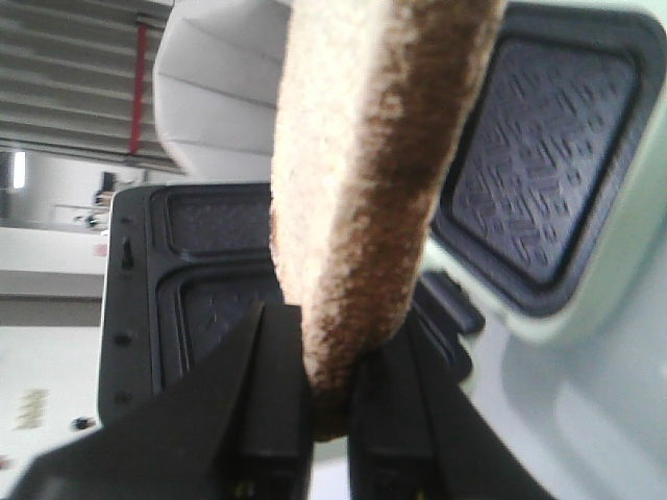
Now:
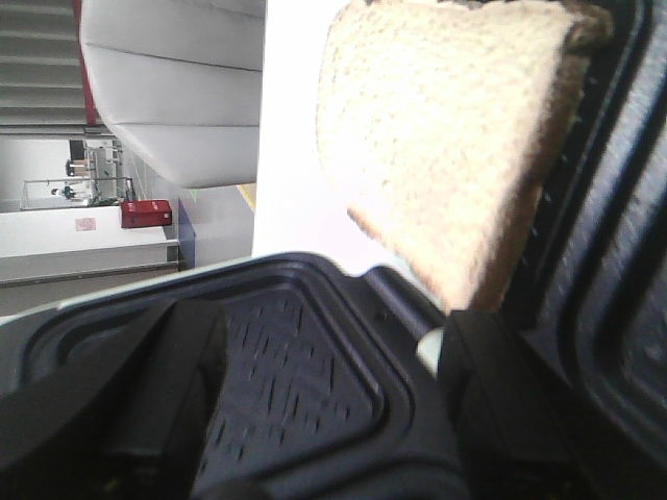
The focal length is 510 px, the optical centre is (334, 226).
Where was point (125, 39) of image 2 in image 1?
[190, 73]
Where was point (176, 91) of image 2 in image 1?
[223, 119]
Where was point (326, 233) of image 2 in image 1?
hidden
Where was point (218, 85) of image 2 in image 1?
[258, 120]
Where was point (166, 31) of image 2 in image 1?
[223, 71]
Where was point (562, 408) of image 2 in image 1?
on the gripper
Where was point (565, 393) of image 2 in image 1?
on the gripper
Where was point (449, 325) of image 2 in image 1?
on the gripper
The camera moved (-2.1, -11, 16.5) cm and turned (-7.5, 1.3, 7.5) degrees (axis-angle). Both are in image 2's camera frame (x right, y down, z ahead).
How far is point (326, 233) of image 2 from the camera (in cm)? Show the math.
Same point in image 1: hidden, so can't triangulate
Depth ≈ 44.6 cm
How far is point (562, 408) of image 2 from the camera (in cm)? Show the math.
Same point in image 1: it moves with the camera, so can't triangulate
Depth ≈ 8.1 cm
